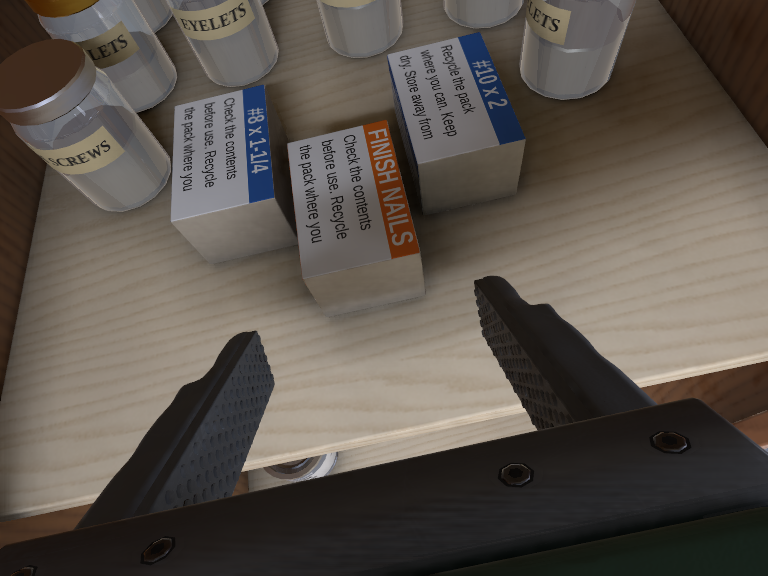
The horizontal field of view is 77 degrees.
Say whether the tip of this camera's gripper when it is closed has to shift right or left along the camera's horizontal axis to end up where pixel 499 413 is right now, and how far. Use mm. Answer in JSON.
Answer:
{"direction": "right", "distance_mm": 59}

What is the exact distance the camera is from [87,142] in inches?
10.24

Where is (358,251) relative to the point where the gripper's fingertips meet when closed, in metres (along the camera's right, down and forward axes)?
(-0.007, -0.034, 0.036)

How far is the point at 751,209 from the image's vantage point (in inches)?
9.94

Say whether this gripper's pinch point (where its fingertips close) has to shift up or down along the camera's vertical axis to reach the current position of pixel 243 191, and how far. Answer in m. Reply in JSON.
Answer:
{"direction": "up", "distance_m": 0.067}

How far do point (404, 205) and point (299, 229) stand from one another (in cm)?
5.1

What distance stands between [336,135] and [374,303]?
0.09m

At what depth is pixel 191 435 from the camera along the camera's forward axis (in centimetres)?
11.8

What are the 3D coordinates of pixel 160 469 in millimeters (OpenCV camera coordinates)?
(-49, 40, 106)

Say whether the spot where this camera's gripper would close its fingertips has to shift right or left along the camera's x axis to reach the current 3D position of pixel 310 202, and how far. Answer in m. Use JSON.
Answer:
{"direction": "left", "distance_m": 0.031}

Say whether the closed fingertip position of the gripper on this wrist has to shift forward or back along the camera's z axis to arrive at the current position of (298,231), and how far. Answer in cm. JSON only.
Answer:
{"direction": "forward", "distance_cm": 4.5}

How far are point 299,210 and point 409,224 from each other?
0.181 ft

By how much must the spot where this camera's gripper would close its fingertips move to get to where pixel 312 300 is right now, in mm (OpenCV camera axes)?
(-34, -11, 79)

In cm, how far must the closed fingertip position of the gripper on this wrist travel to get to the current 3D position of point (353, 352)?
6.5

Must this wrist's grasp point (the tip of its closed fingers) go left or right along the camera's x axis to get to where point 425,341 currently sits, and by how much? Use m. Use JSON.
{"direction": "right", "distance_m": 0.026}

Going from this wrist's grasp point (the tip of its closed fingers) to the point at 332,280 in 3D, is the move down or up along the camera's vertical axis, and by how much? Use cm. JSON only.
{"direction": "up", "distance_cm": 2.1}

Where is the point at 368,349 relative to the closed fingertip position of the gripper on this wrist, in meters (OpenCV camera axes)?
(-0.003, 0.014, 0.062)

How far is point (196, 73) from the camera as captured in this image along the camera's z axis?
1.194ft

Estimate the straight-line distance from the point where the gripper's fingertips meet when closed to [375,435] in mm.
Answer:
67

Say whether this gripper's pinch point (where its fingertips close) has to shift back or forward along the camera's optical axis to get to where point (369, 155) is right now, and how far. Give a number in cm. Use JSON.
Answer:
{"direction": "forward", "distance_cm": 6.1}
